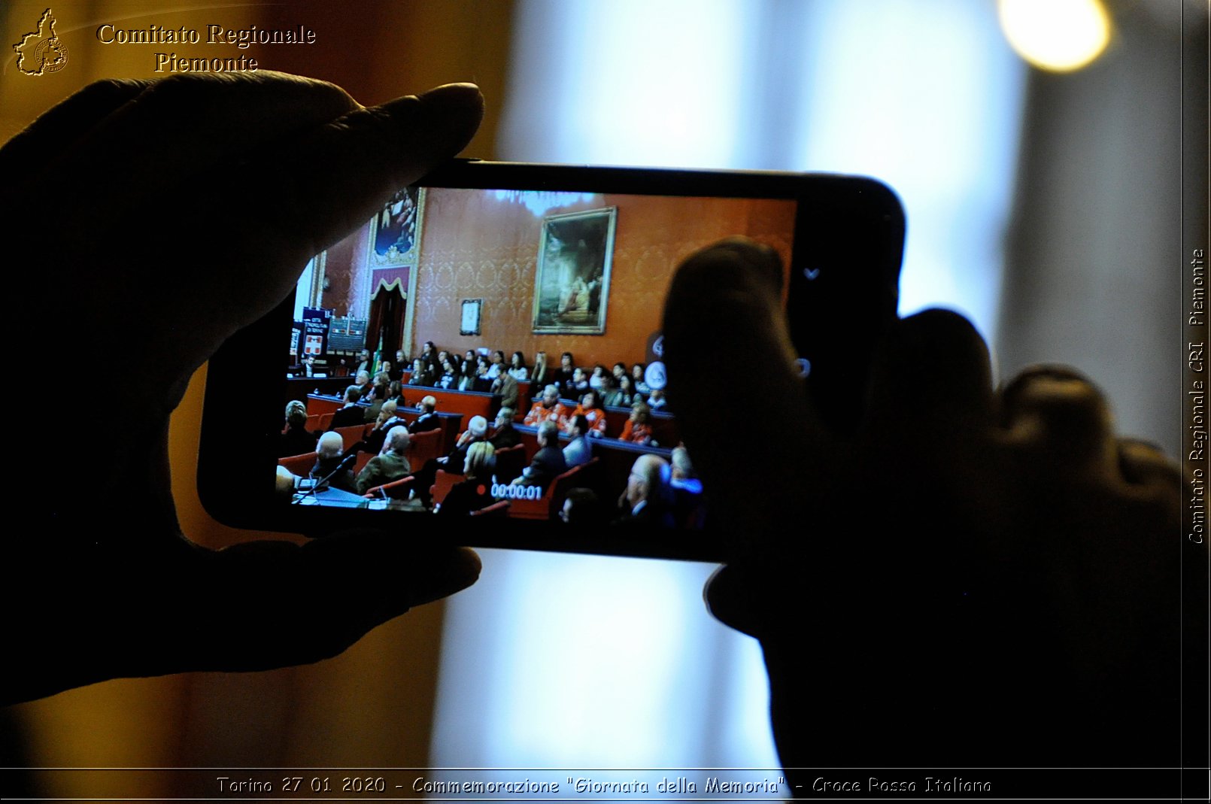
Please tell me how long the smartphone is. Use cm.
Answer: 14.6 centimetres
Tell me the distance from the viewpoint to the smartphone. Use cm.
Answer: 15.1 centimetres
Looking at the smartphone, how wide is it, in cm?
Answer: 8.1 centimetres
